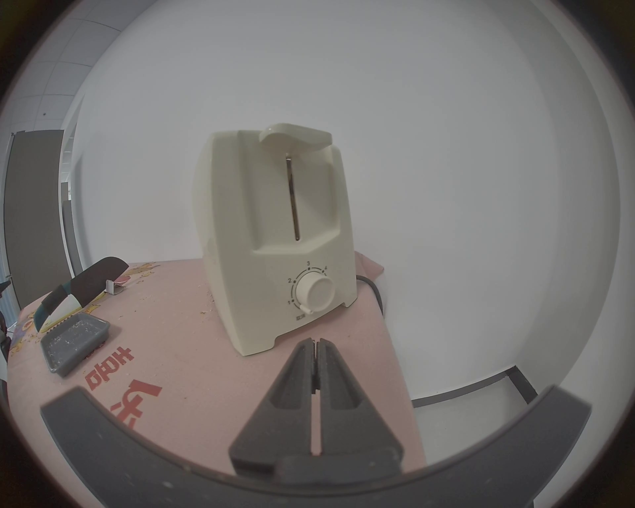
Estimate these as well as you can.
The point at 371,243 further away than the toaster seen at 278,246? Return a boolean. true
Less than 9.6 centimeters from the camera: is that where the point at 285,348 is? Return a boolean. false
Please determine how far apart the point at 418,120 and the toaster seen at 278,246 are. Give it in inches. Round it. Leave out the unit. 17
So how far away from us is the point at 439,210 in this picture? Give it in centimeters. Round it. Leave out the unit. 34
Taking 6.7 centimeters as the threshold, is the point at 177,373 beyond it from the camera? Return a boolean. true
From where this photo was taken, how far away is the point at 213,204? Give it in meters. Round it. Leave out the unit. 0.09
